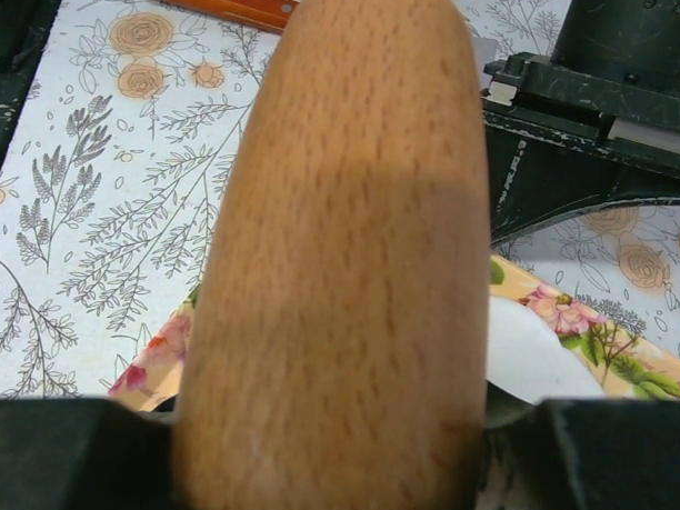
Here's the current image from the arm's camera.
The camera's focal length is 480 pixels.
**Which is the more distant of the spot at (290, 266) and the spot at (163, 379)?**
spot at (163, 379)

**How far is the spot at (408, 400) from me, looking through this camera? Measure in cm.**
4.7

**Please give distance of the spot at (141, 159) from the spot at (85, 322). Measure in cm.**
9.4

